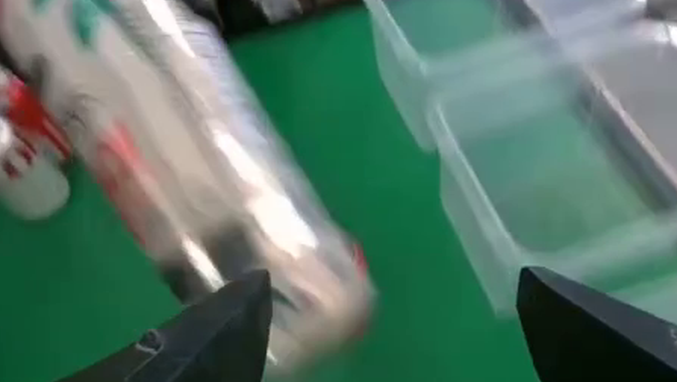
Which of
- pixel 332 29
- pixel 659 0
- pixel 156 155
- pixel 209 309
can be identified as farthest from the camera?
pixel 659 0

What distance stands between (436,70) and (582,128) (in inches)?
9.50

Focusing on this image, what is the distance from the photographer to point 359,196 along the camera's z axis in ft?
1.81

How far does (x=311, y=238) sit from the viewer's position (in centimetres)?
14.2

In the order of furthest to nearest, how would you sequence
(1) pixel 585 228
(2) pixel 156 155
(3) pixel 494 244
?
(1) pixel 585 228 > (3) pixel 494 244 > (2) pixel 156 155

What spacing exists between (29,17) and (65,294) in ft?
1.45

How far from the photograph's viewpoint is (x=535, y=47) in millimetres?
452

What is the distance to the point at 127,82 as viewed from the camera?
0.14m

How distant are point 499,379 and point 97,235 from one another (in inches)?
17.62

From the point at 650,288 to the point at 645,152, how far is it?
6.02 inches

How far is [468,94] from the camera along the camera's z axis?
0.42 metres

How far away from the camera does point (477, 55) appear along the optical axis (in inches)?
17.65

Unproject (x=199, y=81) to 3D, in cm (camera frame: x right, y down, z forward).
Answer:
(-3.8, -3.0, 13.9)

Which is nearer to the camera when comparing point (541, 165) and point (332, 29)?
point (541, 165)

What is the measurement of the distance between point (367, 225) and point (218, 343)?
459mm

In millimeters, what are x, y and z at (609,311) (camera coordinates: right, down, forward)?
(45, 20, 79)

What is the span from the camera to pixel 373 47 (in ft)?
2.23

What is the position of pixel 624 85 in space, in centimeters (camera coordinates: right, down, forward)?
(28.2, -10.4, 47.4)

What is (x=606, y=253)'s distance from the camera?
331 millimetres

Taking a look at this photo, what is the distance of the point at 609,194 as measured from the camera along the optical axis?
1.713 feet

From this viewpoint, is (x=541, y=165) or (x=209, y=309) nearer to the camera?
(x=209, y=309)

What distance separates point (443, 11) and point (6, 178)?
0.58m

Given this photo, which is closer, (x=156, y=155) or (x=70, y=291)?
(x=156, y=155)
